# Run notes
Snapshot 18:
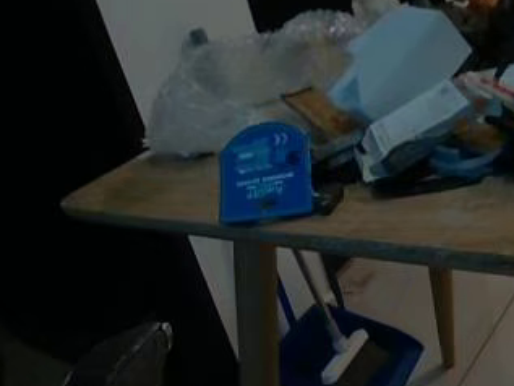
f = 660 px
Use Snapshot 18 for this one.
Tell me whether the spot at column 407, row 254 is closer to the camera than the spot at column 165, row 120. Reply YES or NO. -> YES
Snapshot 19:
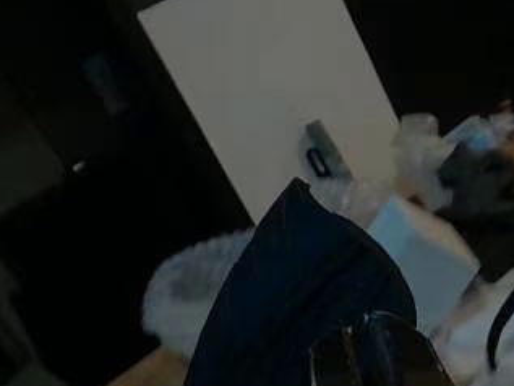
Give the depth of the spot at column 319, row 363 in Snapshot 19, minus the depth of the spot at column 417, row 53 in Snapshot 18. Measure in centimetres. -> -45.5
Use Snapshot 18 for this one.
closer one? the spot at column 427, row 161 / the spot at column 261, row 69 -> spot at column 427, row 161
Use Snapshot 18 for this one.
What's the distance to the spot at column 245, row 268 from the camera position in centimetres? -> 69.9
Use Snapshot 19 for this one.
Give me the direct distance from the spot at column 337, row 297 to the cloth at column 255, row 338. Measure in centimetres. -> 1.7
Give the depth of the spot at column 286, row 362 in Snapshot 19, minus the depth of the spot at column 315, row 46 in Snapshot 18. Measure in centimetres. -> -58.1
